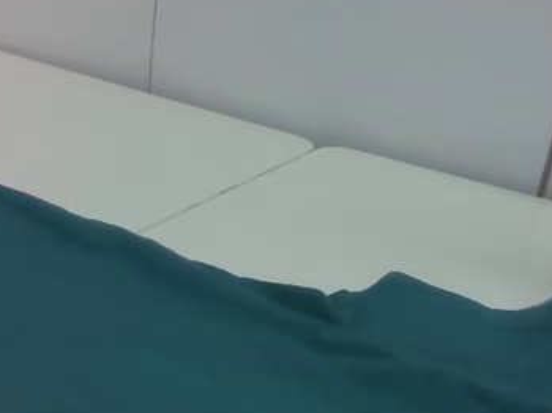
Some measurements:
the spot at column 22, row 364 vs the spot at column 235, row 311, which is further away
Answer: the spot at column 235, row 311
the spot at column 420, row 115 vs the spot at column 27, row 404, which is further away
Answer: the spot at column 420, row 115
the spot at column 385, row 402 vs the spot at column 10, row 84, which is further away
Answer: the spot at column 10, row 84
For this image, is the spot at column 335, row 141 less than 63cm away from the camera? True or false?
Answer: false
